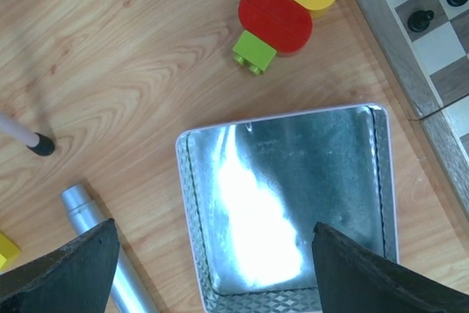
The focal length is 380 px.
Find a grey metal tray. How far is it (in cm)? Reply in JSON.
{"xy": [285, 172], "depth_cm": 35.5}
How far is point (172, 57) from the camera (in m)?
0.35
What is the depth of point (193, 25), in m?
0.34
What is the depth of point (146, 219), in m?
0.39
